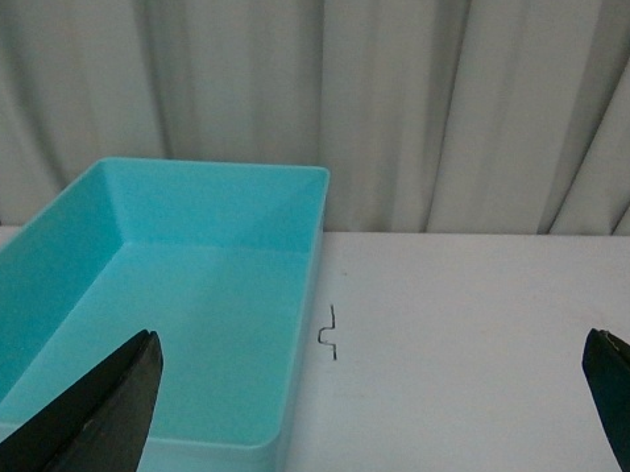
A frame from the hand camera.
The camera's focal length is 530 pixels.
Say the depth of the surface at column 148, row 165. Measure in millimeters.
around 536mm
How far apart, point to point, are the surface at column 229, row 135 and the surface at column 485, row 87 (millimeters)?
around 259mm
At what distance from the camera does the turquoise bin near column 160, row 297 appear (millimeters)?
around 515mm
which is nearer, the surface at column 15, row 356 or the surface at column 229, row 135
the surface at column 15, row 356
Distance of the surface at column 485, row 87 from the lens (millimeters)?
around 503mm
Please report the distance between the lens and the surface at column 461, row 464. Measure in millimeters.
around 368mm
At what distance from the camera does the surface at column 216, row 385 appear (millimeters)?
around 422mm
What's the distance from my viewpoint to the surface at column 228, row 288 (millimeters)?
around 528mm
